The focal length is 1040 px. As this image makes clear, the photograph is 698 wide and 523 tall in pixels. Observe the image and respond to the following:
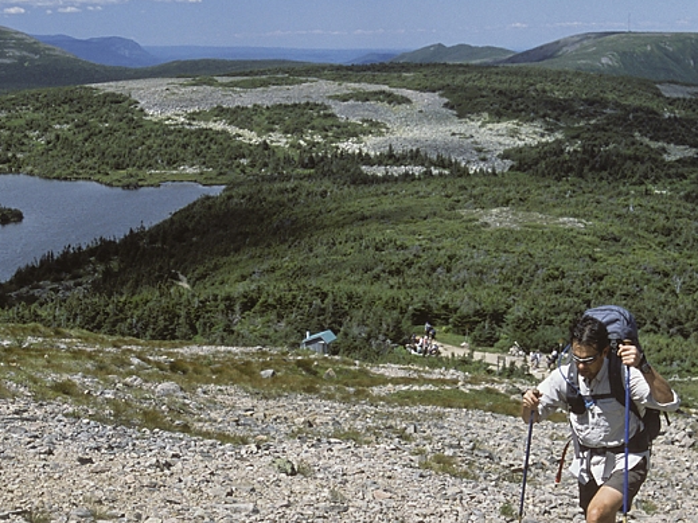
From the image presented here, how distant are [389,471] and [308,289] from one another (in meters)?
38.9

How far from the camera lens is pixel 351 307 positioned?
50.7 meters

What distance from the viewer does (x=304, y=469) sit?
16.4 metres

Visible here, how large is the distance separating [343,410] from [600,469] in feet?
53.9

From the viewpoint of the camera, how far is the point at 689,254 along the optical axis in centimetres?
7145

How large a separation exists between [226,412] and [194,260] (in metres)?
53.2

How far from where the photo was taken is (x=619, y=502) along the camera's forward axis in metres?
8.09

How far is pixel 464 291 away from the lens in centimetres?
5710

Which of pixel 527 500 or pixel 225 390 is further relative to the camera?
pixel 225 390

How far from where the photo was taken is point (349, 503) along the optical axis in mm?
14590

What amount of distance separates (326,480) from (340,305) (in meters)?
34.9

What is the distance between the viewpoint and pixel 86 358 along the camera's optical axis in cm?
2919

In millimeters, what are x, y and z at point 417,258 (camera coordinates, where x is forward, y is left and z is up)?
(66150, -4356, 132)

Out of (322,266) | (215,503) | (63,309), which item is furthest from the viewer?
(322,266)

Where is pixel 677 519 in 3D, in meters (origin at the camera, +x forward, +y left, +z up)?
(15.61, -4.98, -3.92)

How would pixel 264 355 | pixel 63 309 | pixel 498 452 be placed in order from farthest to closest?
1. pixel 63 309
2. pixel 264 355
3. pixel 498 452

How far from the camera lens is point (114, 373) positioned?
26290 mm

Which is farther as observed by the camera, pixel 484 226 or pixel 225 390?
pixel 484 226

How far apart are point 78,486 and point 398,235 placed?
6040 centimetres

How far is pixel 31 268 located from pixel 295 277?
23.8m

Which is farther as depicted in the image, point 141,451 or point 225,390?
point 225,390

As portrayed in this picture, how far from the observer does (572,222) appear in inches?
3111

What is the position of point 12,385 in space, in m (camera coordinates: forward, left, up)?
(20.67, 6.76, -2.49)
